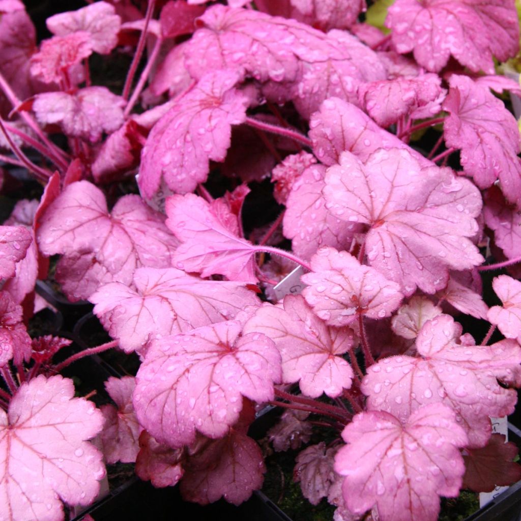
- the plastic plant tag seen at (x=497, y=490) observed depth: 21.7 inches
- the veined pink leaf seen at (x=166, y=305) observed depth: 21.5 inches
